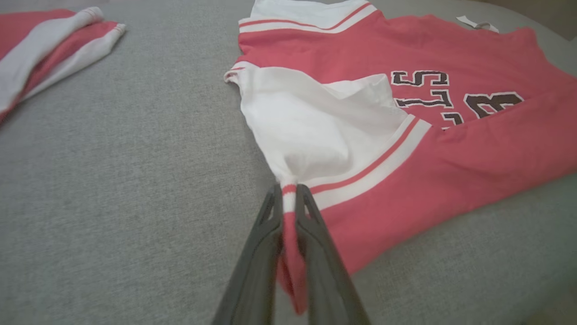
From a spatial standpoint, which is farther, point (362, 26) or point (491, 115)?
point (362, 26)

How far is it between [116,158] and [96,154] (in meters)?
0.015

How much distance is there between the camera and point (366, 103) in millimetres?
166

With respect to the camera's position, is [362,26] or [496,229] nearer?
[496,229]

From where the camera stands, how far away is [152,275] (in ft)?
0.382

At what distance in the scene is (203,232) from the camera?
12.9 cm

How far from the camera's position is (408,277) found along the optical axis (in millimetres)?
136

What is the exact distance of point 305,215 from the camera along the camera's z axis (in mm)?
88

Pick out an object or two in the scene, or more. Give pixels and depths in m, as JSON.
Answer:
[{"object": "cloth", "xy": [316, 131], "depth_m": 0.145}]

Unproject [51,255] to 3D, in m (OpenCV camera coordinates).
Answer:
(-0.130, 0.046, 0.113)

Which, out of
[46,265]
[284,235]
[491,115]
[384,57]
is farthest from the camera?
[384,57]

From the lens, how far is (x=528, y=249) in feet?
0.518

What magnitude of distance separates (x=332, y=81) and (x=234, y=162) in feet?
0.362

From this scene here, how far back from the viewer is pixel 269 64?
0.633 ft

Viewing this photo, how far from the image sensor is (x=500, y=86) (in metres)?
0.224

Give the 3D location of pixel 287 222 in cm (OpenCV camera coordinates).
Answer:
(0.0, 2.0, 8.7)

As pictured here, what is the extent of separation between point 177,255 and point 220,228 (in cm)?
2.7

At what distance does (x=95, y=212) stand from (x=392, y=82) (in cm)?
24.9
